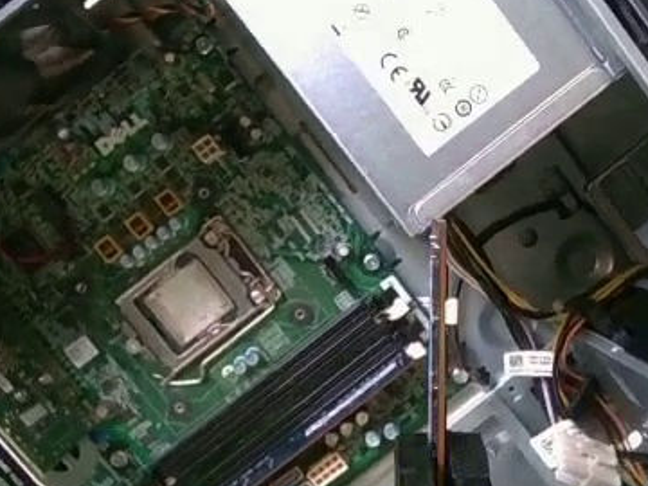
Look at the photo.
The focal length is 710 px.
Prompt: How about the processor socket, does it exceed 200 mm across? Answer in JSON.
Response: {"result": false}

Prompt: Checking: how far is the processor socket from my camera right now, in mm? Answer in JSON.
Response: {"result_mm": 342}

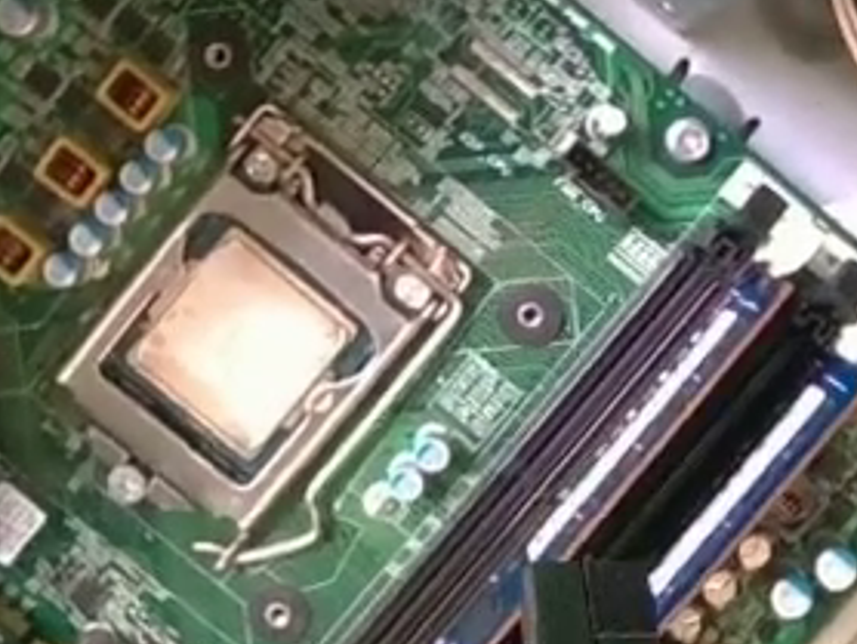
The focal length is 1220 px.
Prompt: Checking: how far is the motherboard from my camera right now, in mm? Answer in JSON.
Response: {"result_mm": 223}

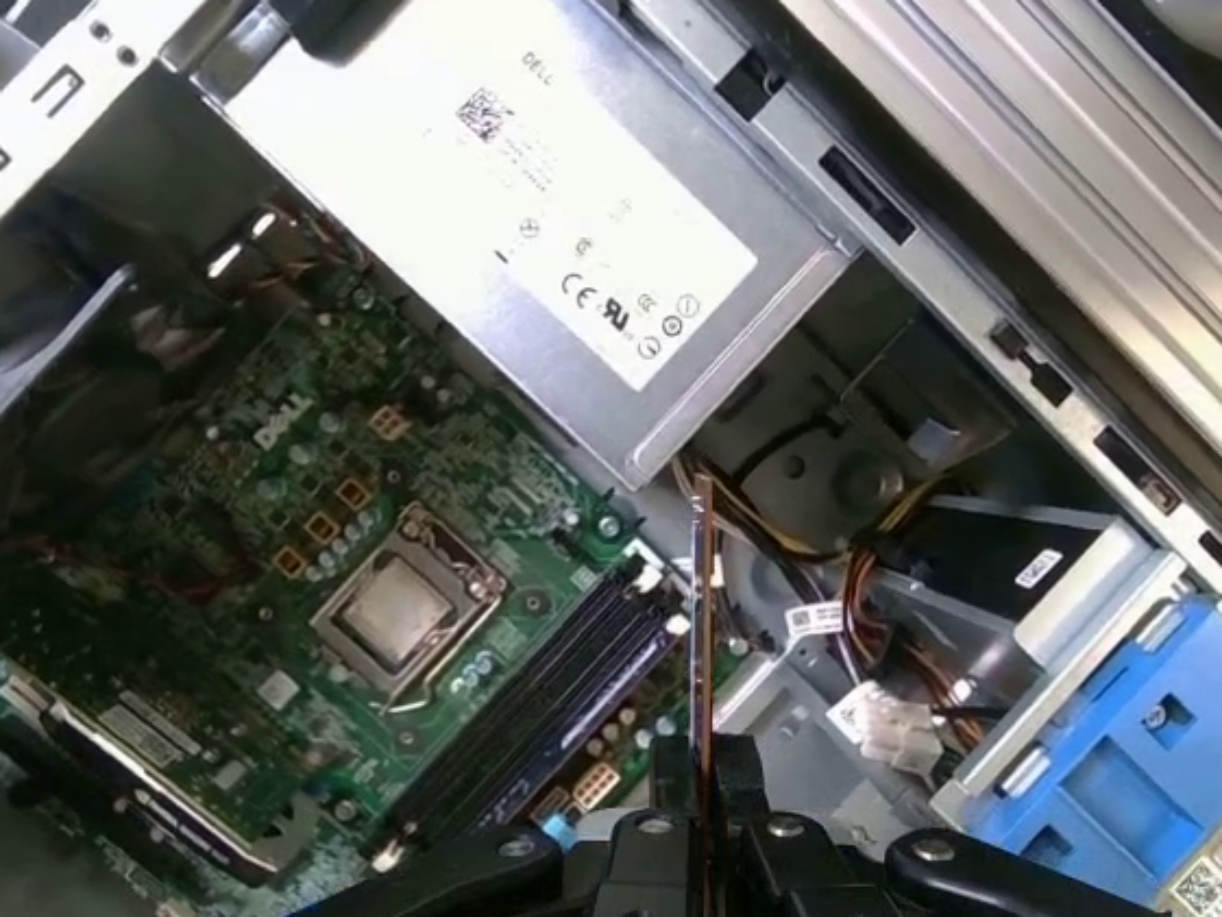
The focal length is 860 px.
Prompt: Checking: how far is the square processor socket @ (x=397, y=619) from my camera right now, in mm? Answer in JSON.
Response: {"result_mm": 341}

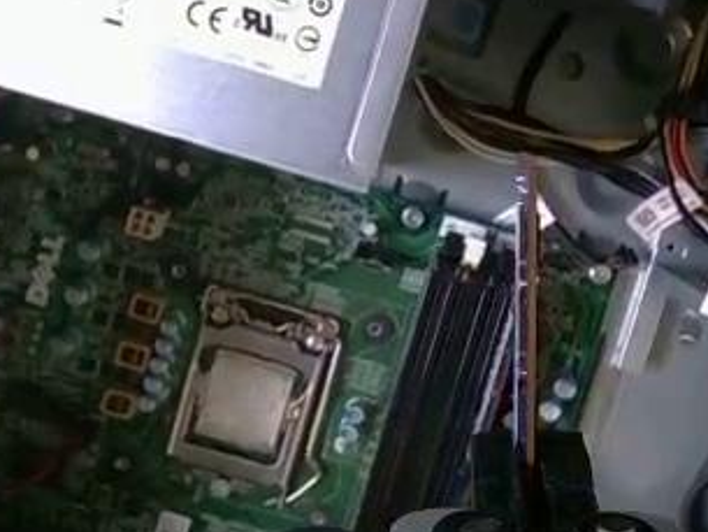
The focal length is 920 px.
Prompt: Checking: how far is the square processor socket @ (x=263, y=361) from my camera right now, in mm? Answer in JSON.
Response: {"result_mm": 332}

